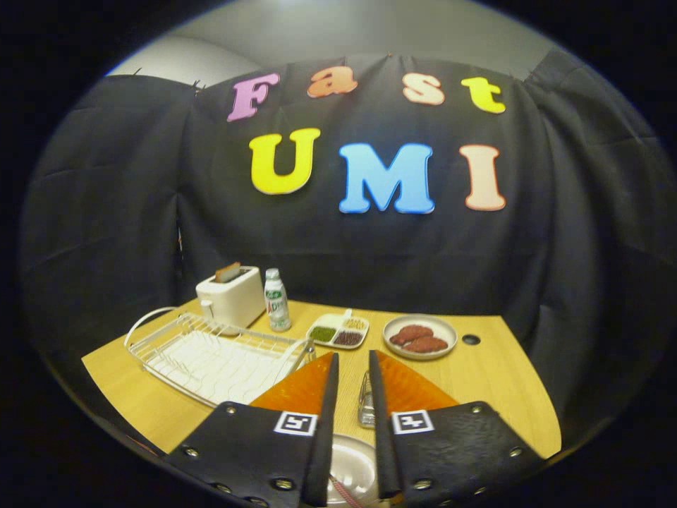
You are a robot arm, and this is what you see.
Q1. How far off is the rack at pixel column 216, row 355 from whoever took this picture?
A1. About 47.0 centimetres from the camera.

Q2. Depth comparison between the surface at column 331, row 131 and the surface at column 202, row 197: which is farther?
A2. Probably the surface at column 202, row 197.

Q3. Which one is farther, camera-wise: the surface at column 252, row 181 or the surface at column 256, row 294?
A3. The surface at column 252, row 181 lies farther out.

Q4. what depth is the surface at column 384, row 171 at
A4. 75.5 centimetres.

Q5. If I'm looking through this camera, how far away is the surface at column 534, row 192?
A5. Around 62.5 centimetres.

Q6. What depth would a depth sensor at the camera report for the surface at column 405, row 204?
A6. Estimated at 76.8 centimetres.

